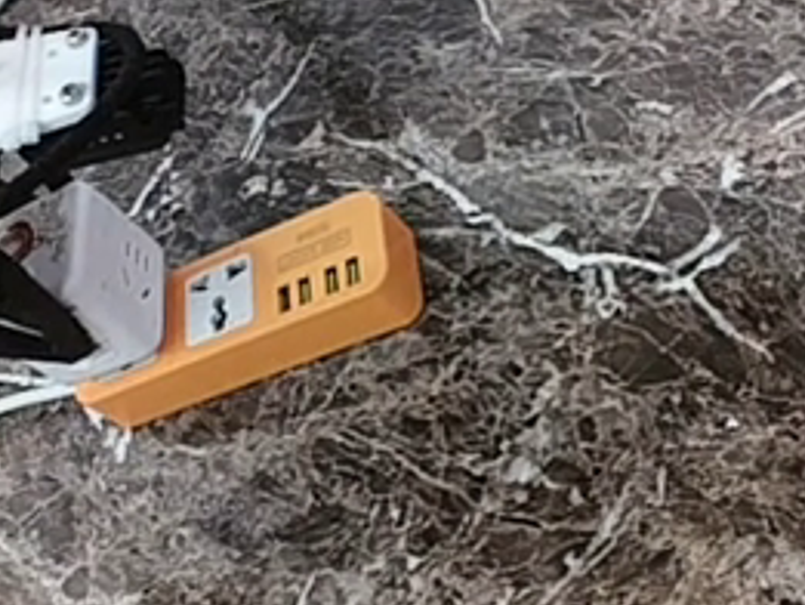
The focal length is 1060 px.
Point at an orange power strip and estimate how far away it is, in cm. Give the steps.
Pixel: (328, 279)
Endpoints: (220, 251), (267, 375)
Apparent span = √((267 - 220)² + (375 - 251)²) = 133 px
Physical span ≈ 5.6 cm
Depth = focal length × physical span / apparent span = 1060 × 5.6 / 133 = 44.6 cm
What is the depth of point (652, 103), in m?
0.422
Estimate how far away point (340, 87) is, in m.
0.492
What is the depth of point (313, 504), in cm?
40.5
